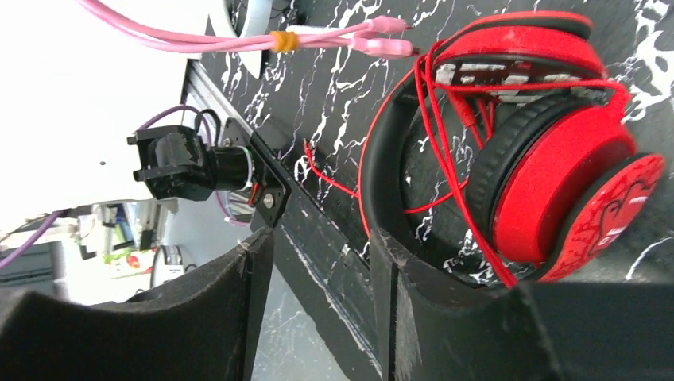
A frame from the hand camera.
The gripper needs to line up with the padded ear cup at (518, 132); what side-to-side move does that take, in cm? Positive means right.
9.1

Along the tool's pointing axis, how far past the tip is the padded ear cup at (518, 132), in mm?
38

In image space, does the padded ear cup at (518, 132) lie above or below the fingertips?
above

